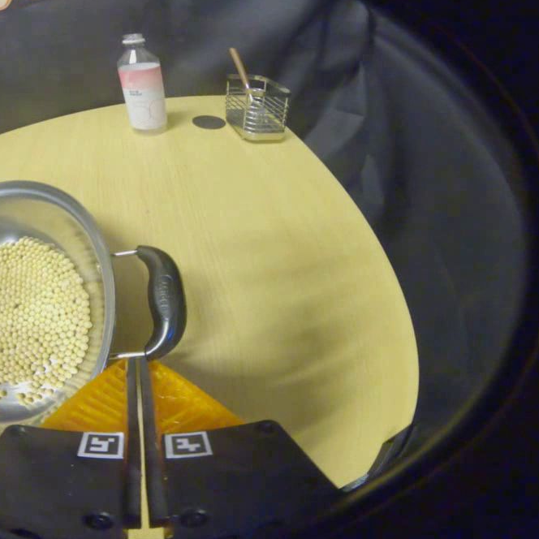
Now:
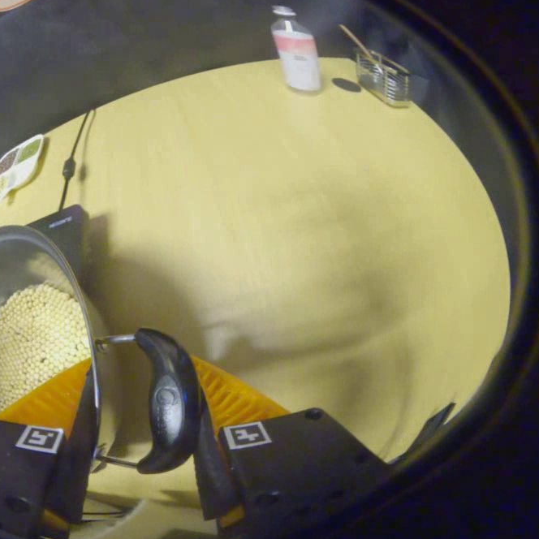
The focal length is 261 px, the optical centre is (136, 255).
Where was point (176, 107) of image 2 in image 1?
[27, 146]
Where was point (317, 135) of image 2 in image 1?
[120, 174]
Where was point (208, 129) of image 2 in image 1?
[31, 168]
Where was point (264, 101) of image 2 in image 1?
[97, 143]
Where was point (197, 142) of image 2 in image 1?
[16, 179]
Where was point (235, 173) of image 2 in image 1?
hidden
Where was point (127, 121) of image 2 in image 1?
out of view
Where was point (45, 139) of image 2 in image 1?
out of view
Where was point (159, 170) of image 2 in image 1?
out of view
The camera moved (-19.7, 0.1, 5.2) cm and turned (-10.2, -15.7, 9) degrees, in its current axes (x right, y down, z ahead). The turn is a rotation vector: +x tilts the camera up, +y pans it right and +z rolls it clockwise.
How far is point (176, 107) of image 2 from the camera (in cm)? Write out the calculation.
Same point in image 1: (27, 146)
Lens distortion: too large to triangulate
Estimated depth ≈ 37.2 cm
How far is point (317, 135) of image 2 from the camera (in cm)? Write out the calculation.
Same point in image 1: (120, 174)
Lens distortion: too large to triangulate
Estimated depth ≈ 24.7 cm
